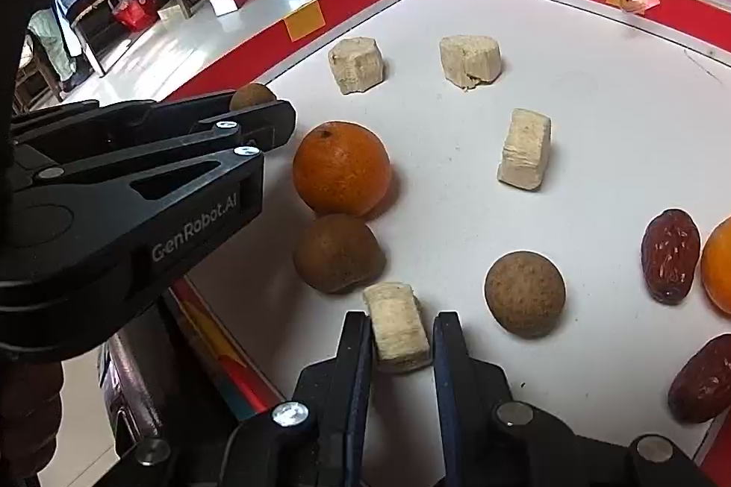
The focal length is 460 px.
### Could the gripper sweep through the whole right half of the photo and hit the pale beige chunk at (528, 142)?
Yes

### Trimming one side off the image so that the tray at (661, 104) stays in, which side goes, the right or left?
Left

